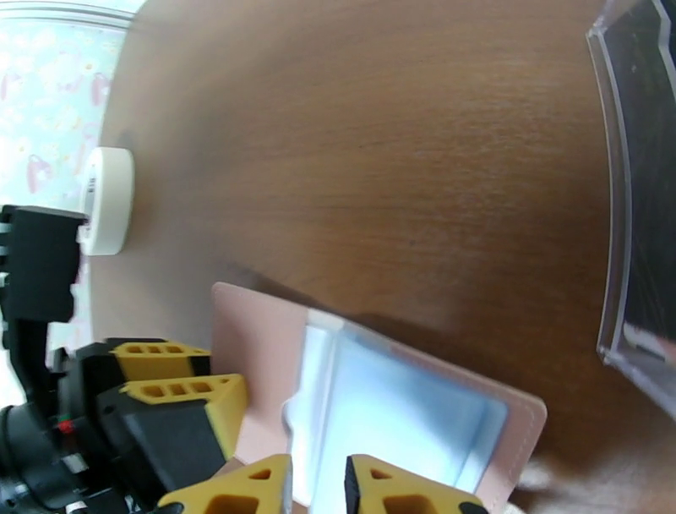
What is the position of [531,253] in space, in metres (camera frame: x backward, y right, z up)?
(-0.095, 0.060, 0.008)

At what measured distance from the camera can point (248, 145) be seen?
17.4cm

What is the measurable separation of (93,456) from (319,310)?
0.385ft

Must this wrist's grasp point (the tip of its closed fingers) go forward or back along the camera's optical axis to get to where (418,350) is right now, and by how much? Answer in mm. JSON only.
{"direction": "forward", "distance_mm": 32}

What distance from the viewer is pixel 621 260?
75 millimetres

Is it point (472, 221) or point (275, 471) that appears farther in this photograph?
point (472, 221)

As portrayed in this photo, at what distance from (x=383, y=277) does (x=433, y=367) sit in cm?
3.7

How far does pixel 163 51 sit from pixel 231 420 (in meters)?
0.329

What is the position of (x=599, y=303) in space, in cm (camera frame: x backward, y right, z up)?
(-8.1, 7.8, -0.7)

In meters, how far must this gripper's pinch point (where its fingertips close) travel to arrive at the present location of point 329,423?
0.052

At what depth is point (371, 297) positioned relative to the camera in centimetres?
13.3

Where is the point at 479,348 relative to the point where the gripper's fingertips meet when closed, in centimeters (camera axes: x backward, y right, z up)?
(-1.7, 4.5, 2.7)

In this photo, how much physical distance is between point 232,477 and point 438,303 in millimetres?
83

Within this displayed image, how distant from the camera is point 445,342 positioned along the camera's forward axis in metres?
0.115

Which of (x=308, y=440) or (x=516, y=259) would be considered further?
(x=308, y=440)

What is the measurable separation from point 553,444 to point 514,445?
14 millimetres

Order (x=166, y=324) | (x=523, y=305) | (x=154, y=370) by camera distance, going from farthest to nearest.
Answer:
1. (x=166, y=324)
2. (x=154, y=370)
3. (x=523, y=305)

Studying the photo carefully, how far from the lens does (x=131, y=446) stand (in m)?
0.114

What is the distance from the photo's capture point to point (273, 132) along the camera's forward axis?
0.530 feet

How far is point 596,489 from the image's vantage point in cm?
7.6

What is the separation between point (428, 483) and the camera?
0.070 metres

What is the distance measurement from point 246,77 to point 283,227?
0.096 metres

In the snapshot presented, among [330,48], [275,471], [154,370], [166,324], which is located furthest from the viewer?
[166,324]

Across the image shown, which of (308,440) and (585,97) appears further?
(308,440)

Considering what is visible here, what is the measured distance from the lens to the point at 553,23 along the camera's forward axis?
75 millimetres

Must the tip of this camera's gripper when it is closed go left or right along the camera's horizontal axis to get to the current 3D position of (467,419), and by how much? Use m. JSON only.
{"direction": "right", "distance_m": 0.042}

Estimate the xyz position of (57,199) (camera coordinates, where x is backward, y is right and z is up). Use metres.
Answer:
(-0.431, -0.449, 0.130)
